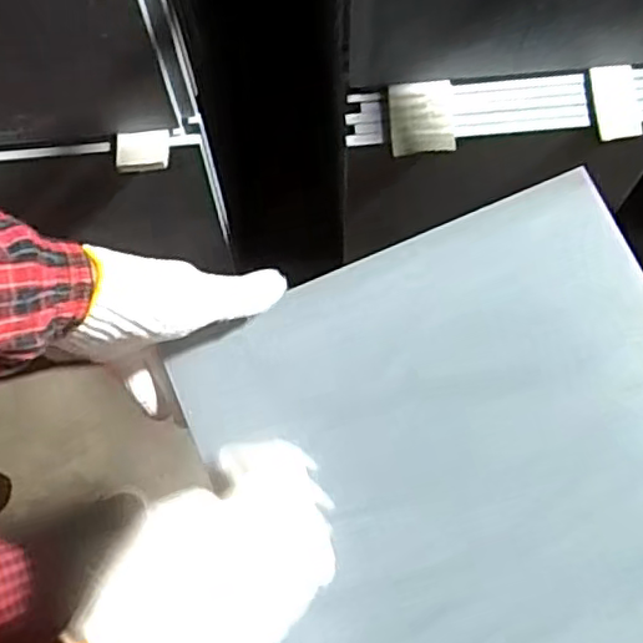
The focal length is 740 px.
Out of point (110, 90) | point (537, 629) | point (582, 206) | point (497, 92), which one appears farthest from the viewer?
point (497, 92)

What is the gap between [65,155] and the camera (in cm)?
66.3

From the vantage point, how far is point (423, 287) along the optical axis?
1.557 ft

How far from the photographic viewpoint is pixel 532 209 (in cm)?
48.4

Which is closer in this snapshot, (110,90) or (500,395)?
(500,395)

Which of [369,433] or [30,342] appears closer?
[30,342]

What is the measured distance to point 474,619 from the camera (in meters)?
0.43

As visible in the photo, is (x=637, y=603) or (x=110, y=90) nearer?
(x=637, y=603)

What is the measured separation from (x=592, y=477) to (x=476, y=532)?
0.257ft

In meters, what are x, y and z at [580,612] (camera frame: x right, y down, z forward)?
(0.151, 0.170, 0.434)

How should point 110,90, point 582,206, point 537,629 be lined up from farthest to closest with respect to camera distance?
point 110,90
point 582,206
point 537,629

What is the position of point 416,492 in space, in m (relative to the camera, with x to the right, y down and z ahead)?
(0.058, 0.104, 0.448)

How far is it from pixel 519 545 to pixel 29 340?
300mm

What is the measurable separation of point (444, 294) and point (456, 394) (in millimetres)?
64

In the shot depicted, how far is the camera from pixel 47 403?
1.07 m

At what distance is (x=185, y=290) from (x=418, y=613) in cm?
23.1

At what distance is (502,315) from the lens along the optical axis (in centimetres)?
46.8

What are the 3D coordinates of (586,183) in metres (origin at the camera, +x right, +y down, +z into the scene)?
(0.174, -0.090, 0.486)

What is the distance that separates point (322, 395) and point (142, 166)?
0.984ft

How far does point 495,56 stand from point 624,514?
402 millimetres

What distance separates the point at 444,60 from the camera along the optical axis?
0.65 meters

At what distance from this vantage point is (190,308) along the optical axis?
0.41m

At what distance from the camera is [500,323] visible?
18.40 inches
